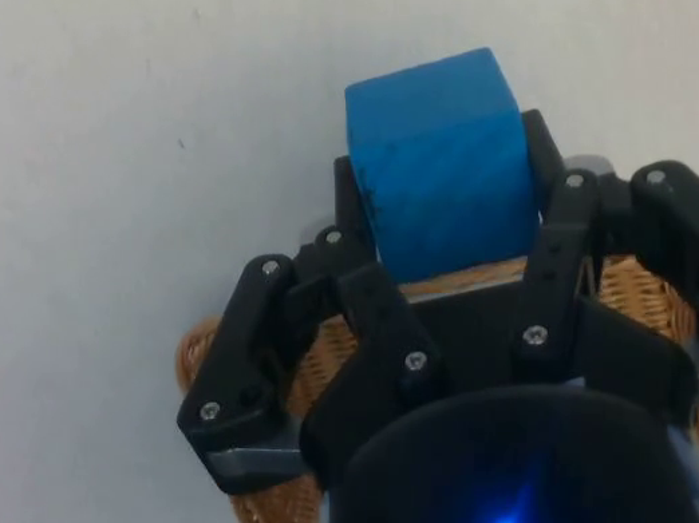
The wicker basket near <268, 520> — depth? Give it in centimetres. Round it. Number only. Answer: 49
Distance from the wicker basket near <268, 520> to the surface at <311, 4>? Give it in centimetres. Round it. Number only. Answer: 30
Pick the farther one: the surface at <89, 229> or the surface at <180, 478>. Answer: surface at <180, 478>
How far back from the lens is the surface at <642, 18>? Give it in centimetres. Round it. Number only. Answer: 38
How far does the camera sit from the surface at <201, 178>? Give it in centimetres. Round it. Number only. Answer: 44
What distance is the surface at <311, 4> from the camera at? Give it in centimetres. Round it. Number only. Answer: 39
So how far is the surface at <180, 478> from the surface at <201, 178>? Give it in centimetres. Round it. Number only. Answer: 23
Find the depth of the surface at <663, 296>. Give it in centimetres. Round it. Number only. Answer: 45
